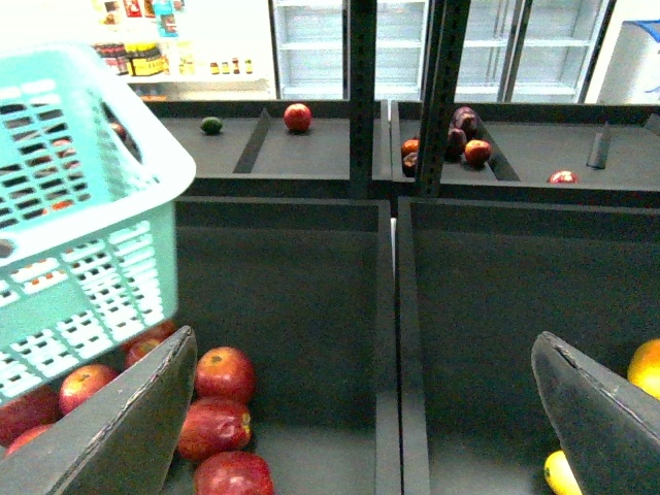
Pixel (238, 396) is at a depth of 20.7 inches.
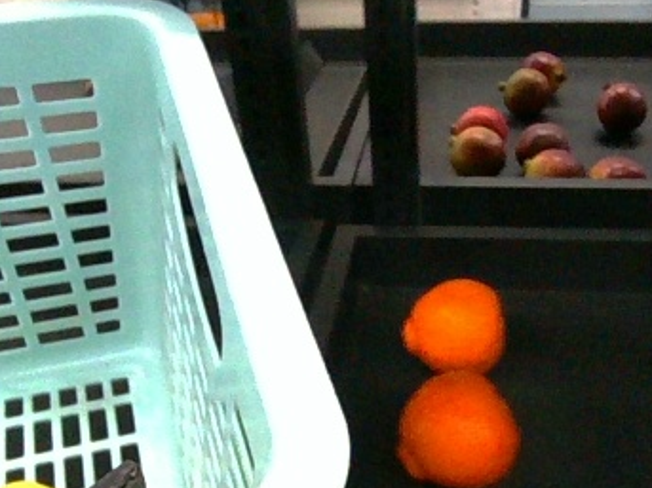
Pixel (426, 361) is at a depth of 26.1 inches.
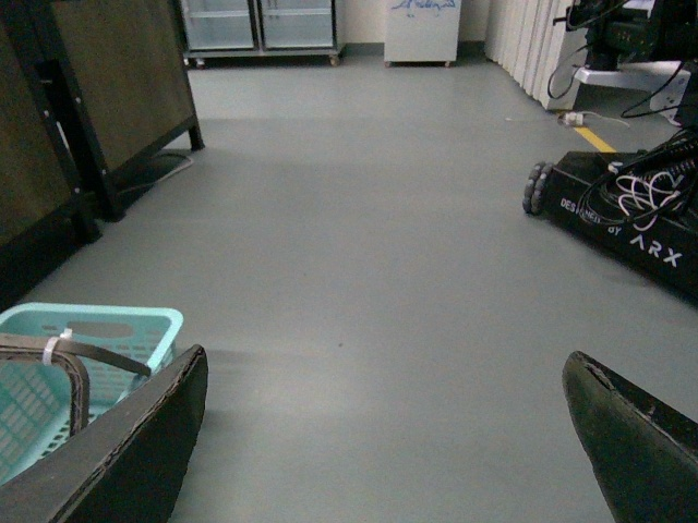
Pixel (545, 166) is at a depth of 46.6 inches.
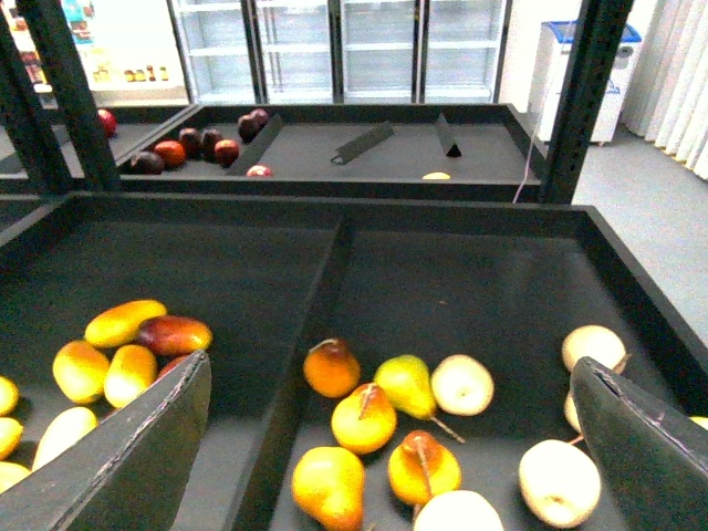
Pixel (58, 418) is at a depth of 21.8 inches.
